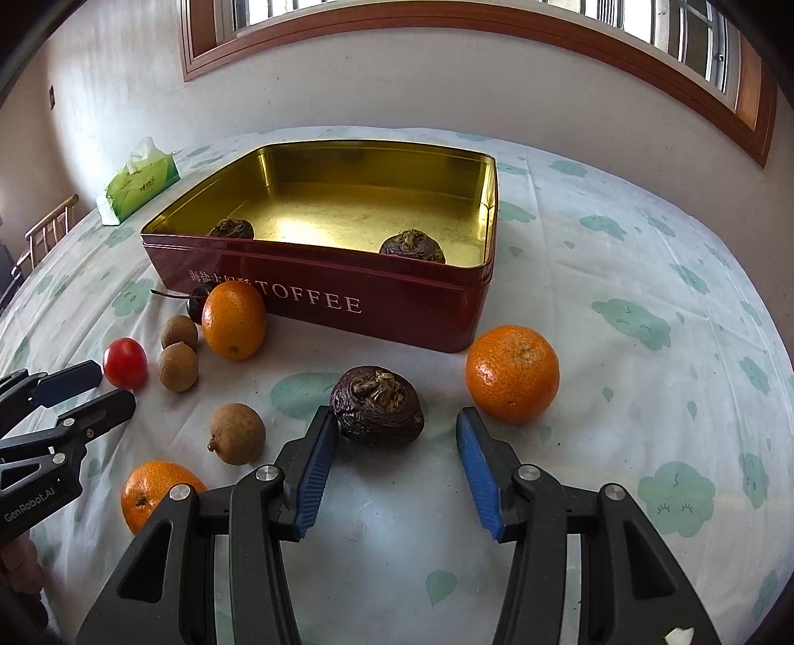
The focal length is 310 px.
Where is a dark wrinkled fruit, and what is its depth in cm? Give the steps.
Position in the image: (376, 406)
Edges: (330, 406), (420, 406)
Apparent span = 420 − 330 = 90 px
Real span ≈ 3.4 cm
Depth = focal length × real span / apparent span = 310 × 3.4 / 90 = 11.7 cm
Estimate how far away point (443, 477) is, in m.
0.112
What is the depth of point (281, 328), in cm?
16.1
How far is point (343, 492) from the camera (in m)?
0.108
